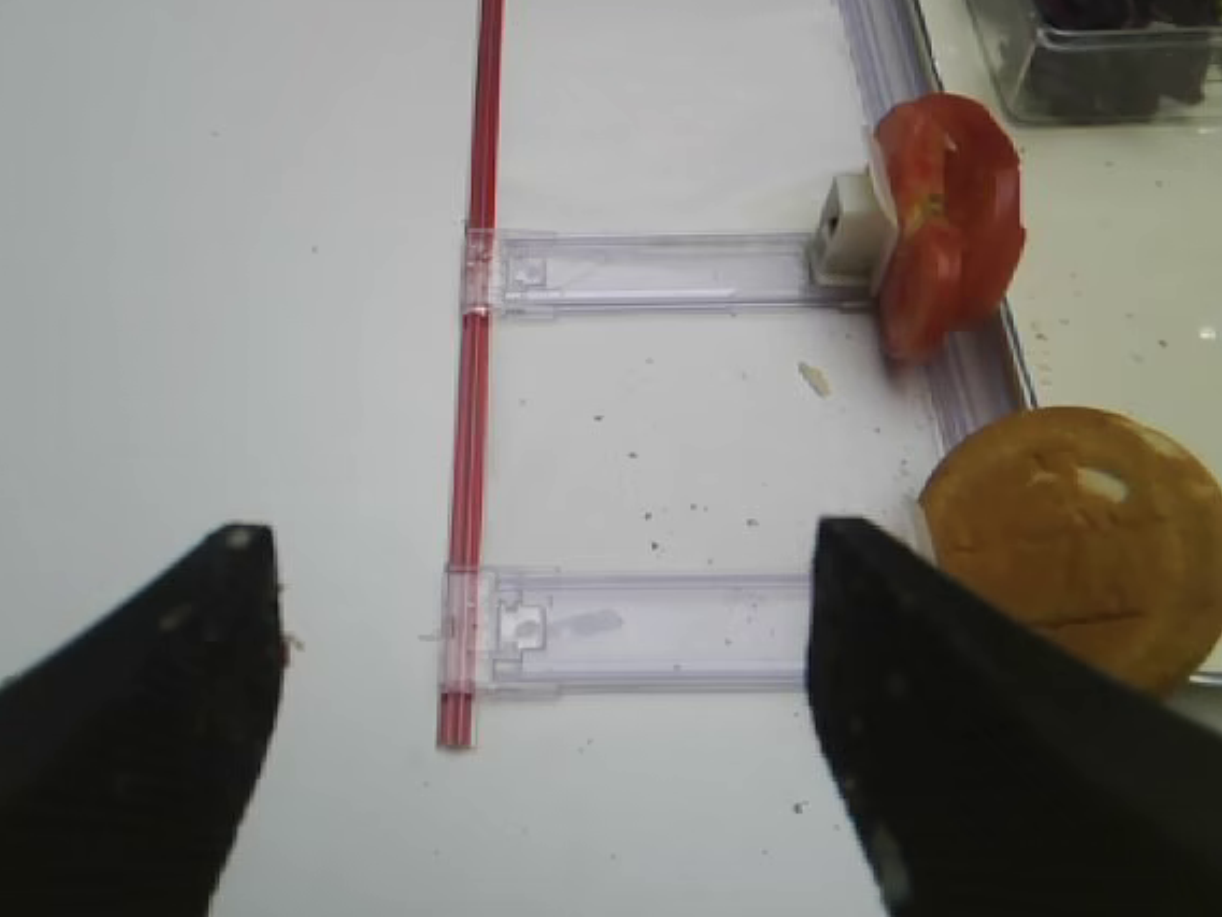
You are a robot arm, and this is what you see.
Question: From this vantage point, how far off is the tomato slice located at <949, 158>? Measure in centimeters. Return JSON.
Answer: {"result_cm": 36}

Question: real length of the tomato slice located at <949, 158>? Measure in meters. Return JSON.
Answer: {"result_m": 0.08}

